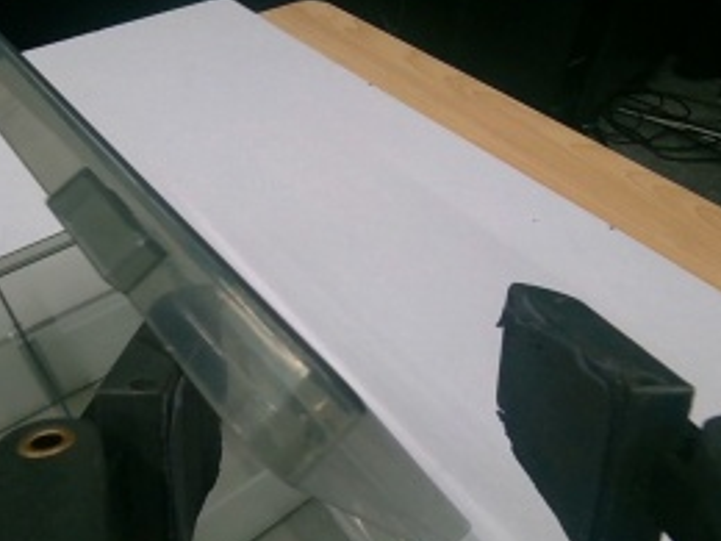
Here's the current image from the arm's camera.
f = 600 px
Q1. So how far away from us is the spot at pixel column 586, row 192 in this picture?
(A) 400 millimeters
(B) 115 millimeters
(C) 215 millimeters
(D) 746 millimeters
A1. (A) 400 millimeters

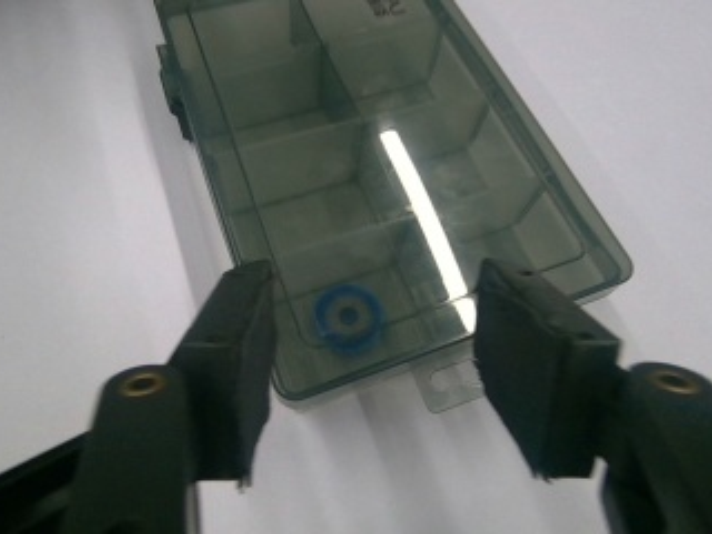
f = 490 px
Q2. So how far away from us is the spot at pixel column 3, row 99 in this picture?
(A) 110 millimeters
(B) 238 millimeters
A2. (B) 238 millimeters

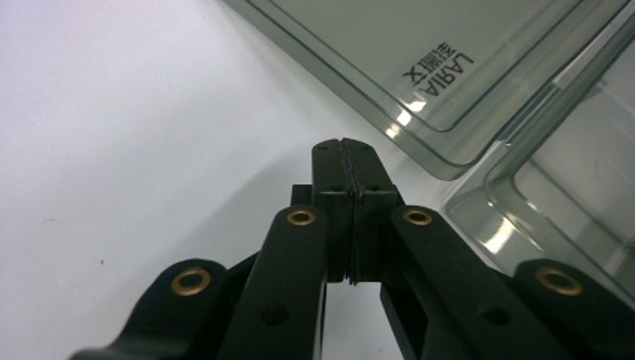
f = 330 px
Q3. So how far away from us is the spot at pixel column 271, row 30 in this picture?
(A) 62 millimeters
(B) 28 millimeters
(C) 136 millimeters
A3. (C) 136 millimeters

